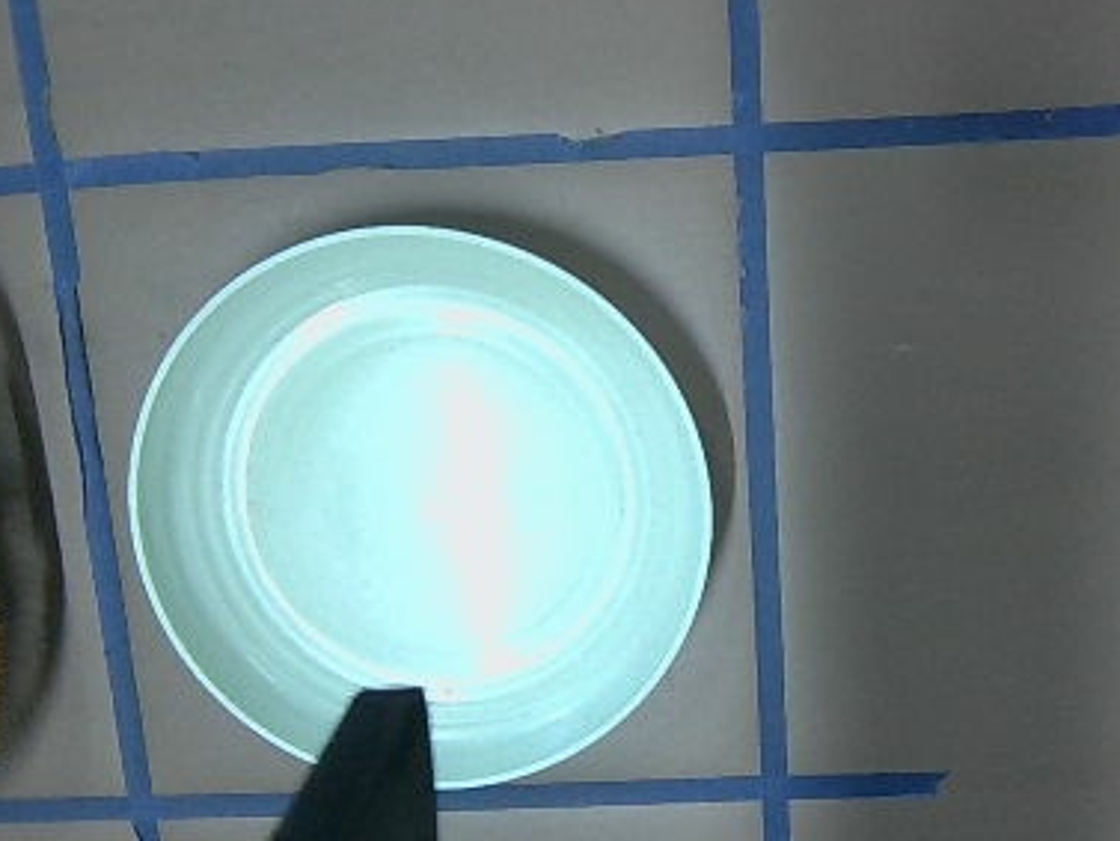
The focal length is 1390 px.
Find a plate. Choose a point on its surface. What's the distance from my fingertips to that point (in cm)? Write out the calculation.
Where the fingertips would meet: pixel (845, 721), depth ≈ 15.9 cm
Plate: pixel (420, 471), depth ≈ 48.3 cm
Forward = object depth − fingertip depth = 48.3 − 15.9 = 32.4 cm
Right of the fingertips ≈ -12.4 cm
Down from the fingertips ≈ -0.8 cm
Distance = √(forward² + right² + down²) = √(32.4² + (-12.4)² + (-0.8)²) = 34.7 cm
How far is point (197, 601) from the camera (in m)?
0.485
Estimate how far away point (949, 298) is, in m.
0.471
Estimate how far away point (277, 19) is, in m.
0.456
